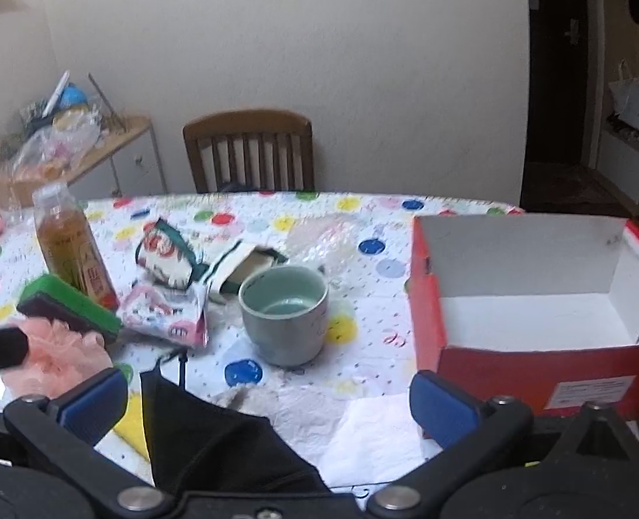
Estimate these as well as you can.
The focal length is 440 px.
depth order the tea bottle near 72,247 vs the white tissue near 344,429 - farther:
The tea bottle
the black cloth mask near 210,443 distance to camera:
28.9 cm
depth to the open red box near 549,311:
46.8 cm
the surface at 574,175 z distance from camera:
272.8 cm
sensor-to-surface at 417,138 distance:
137.4 cm
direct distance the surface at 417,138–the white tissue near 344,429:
119.4 cm
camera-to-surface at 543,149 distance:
282.5 cm
